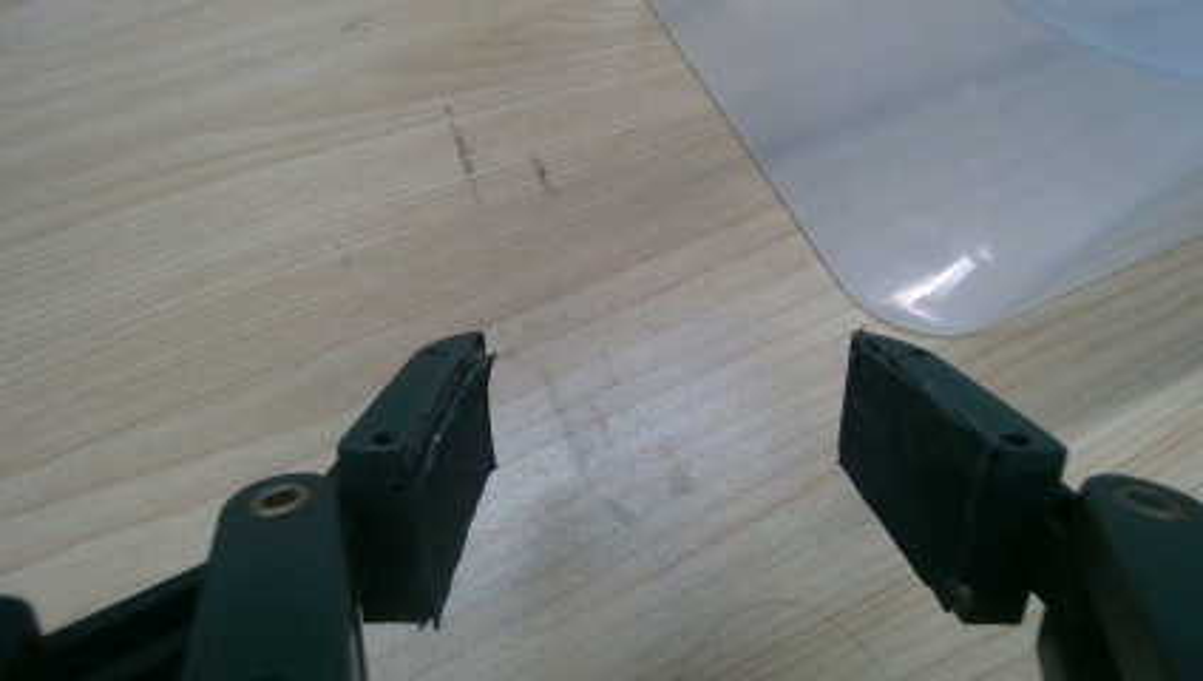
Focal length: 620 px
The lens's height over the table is 14.8 cm.
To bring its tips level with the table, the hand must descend 4.2 cm.
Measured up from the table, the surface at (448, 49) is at 0.0 cm.
